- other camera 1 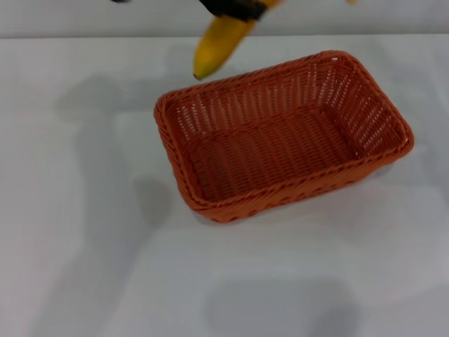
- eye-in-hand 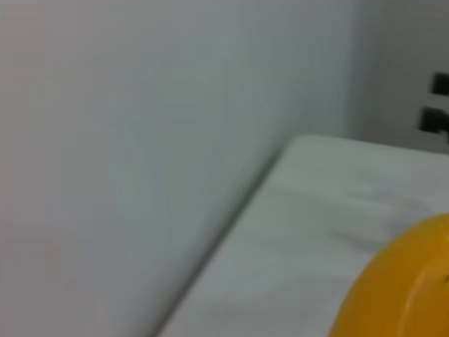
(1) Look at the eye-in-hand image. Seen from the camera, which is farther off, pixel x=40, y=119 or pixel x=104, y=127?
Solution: Pixel x=104, y=127
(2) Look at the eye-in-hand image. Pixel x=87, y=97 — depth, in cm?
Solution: Approximately 51.9 centimeters
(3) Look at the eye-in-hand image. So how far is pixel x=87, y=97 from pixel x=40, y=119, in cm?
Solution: Approximately 6.0 centimeters
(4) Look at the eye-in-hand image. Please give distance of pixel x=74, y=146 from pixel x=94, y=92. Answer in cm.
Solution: Approximately 5.0 centimeters
